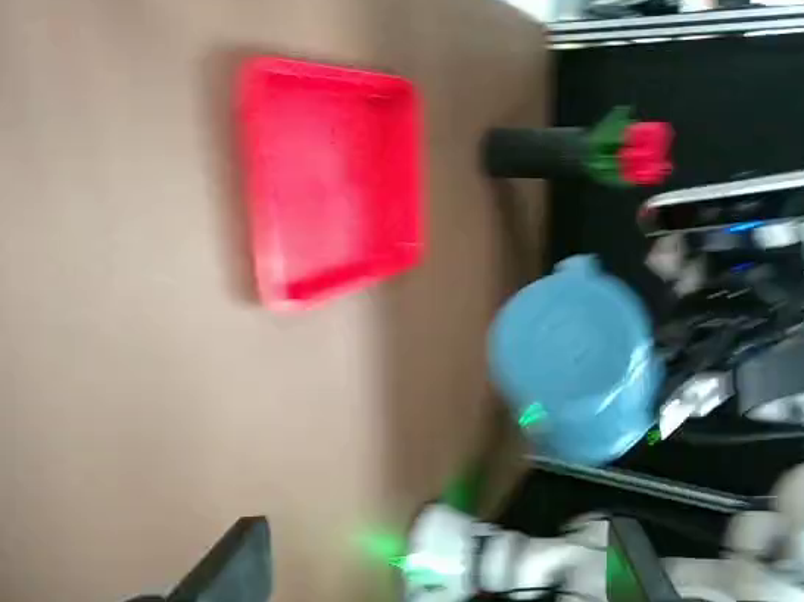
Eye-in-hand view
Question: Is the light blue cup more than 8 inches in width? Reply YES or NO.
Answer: NO

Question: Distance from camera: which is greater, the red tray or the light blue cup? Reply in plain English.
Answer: The red tray is more distant.

